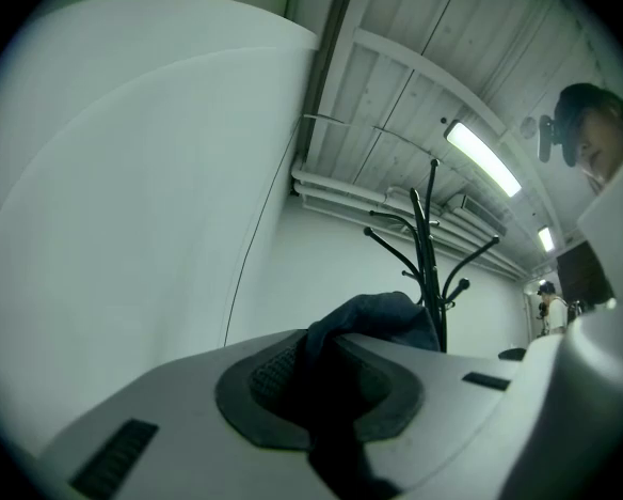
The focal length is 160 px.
Please determine how far apart pixel (445, 185) and the stand @ (431, 262) are. Answer in m. A rough figure will do. 1.9 m
what is distance of pixel (445, 185) to the camera
Answer in m. A rough figure will do. 1.5 m
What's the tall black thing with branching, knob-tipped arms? A coat rack
Pick the nearer of the stand @ (431, 262) and pixel (395, 114). the stand @ (431, 262)
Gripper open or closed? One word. Open
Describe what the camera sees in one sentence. A fisheye view past a pale gripper body with dark cloth at its opening, showing a black coat rack, white walls, a ceiling with lights and pipes, and people in caps on the right.
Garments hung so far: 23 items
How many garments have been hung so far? 23 items
